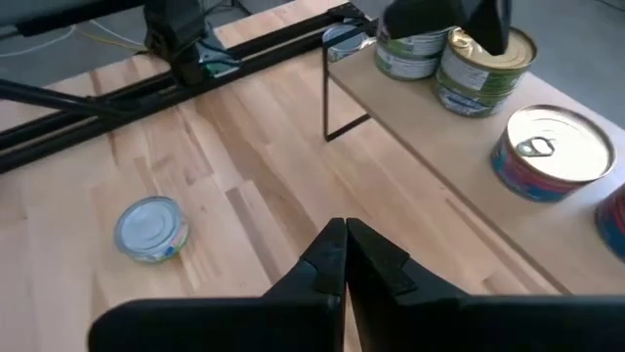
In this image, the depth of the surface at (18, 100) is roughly 0.434 m.
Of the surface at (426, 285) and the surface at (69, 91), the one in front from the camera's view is the surface at (426, 285).
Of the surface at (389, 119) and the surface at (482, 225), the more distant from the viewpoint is the surface at (482, 225).
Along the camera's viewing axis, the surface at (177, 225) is 0.409 m out.
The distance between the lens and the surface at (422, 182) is 0.475 m.
